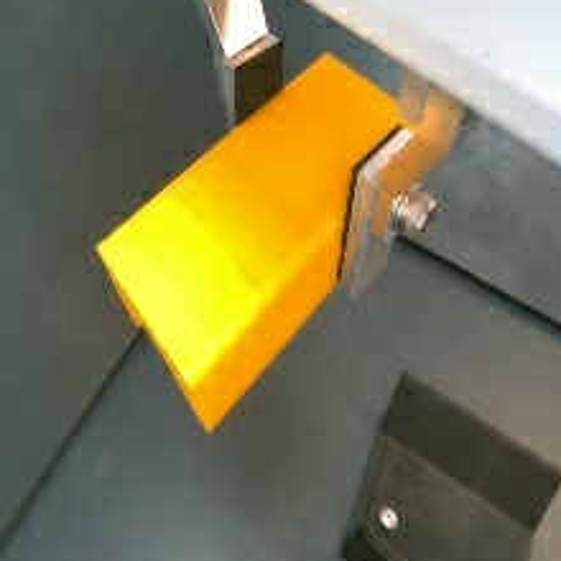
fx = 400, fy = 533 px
From the lens, point (348, 401) is about 32.9 cm away.
Relative to the camera, point (177, 312) sits at a depth of 11.2 cm.
In terms of distance to the camera, between point (291, 233) and point (465, 518) the larger belongs to point (465, 518).
The estimated distance from point (26, 228) to point (465, 518) is 35.6 cm.
